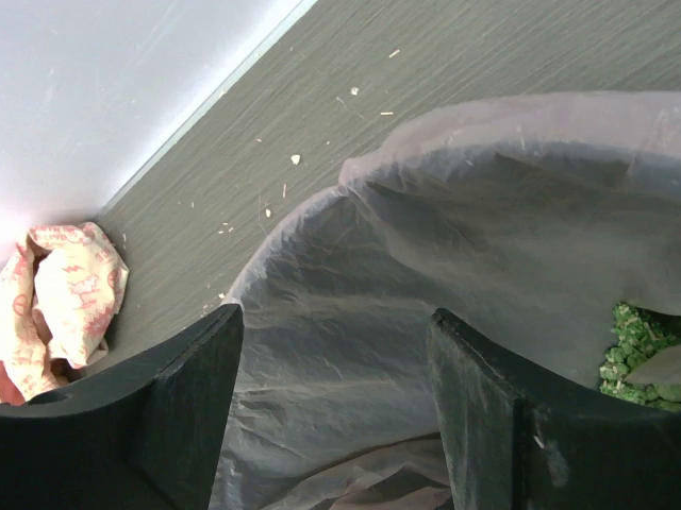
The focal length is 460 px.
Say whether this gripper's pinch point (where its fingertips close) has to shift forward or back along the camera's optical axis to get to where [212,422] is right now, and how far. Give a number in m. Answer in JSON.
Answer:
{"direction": "back", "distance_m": 0.033}

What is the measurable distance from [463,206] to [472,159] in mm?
26

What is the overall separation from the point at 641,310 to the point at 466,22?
0.845ft

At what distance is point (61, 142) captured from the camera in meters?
0.548

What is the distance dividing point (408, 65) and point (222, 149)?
0.245 metres

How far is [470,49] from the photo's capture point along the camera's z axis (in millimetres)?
370

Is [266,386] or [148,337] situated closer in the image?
[266,386]

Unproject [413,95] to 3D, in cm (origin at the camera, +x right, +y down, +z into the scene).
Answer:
(6.3, -13.9, 40.0)

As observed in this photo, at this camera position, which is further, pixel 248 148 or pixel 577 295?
pixel 248 148

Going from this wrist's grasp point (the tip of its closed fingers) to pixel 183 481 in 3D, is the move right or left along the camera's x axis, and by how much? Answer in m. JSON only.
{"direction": "left", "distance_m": 0.030}

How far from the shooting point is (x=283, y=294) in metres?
0.160

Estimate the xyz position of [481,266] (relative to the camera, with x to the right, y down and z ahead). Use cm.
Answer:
(5.5, 0.4, 17.8)

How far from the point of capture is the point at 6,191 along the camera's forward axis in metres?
0.594

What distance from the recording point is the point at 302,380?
180mm

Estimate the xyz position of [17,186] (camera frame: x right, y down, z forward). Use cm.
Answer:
(-41.9, -8.9, 59.4)

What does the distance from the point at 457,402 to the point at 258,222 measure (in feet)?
1.393

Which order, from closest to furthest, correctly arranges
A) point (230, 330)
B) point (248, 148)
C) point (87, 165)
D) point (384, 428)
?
point (230, 330) → point (384, 428) → point (248, 148) → point (87, 165)

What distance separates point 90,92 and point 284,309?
45.6 cm

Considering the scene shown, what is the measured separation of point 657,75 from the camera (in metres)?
0.301

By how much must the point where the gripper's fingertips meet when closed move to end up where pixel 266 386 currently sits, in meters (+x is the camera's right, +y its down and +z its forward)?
(-0.025, 0.030, 0.026)

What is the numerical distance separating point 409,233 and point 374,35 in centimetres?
33.2

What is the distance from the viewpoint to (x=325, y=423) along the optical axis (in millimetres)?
192

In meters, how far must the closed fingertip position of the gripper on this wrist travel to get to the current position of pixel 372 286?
0.027

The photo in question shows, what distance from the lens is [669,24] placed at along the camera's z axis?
0.296 metres

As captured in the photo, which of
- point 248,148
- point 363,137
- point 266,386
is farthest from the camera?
point 248,148

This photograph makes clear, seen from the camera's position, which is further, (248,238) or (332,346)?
(248,238)

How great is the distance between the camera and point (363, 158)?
0.129 m
